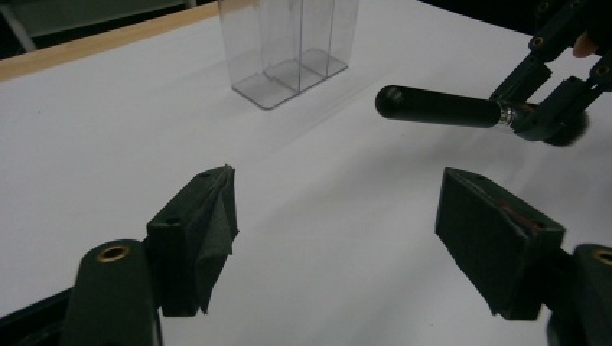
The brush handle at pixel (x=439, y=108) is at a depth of 160 mm.
